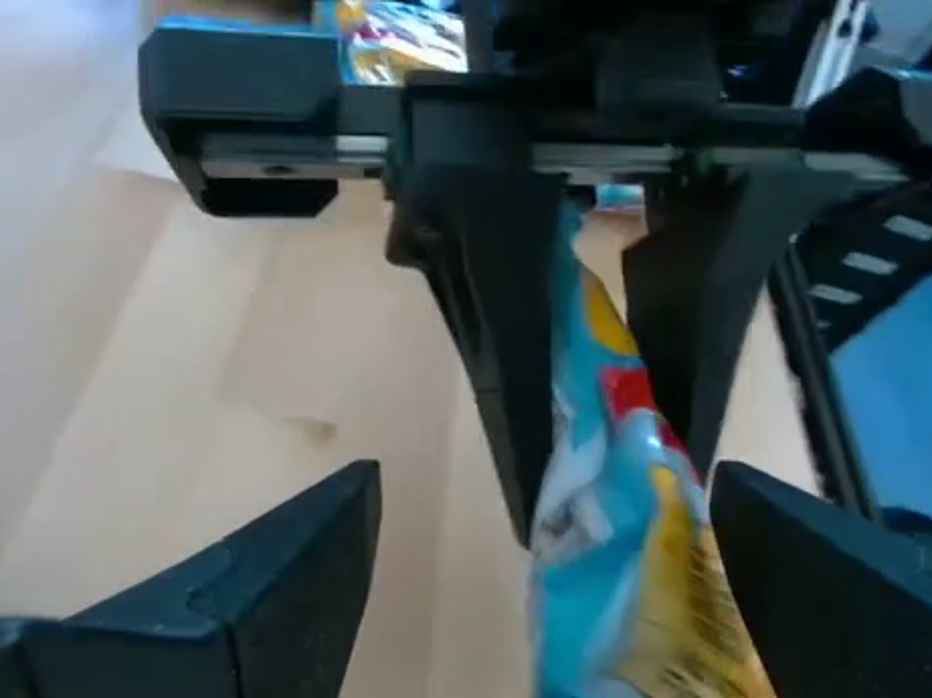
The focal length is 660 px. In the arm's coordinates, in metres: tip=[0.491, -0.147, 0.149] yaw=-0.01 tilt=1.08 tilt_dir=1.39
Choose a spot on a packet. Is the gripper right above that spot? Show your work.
Packet: pixel (627, 547)
Going straight down, the gripper lands at: (382, 696)
Error right in the picture: about 0.013 m
Error up in the picture: about -0.010 m (measured parallel to the ground, though from here the point appears above the landing spot)
Picture right, in the arm's axes = (cos(yaw), sin(yaw)) = (cos(-0.01), sin(-0.01)) = (1.000, -0.010)
Picture up, in the arm's axes = (-sin(yaw), cos(yaw)) = (0.010, 1.000)
Move = error right * picture right + error up * picture up = 0.013 * (1.000, -0.010) + (-0.010) * (0.010, 1.000) = (0.013, -0.010) m
New position = tip + move = (0.491, -0.147) + (0.013, -0.010) = (0.504, -0.157) m
Length of the move = sqrt(0.013^2 + (-0.010)^2) = 0.016 m
Lined up (within 0.02 m)? 0.016 < 0.02, so yes
